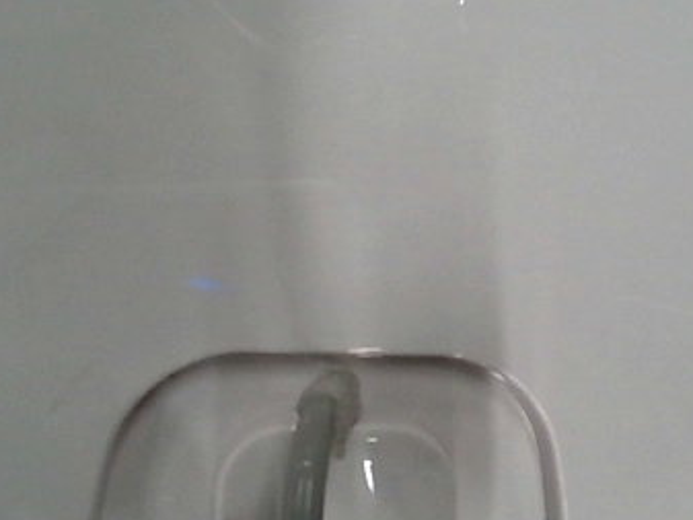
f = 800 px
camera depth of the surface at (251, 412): 15.7 cm
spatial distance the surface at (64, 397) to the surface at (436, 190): 8.2 cm
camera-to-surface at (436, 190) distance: 15.8 cm
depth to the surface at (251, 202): 15.5 cm
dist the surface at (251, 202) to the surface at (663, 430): 9.8 cm
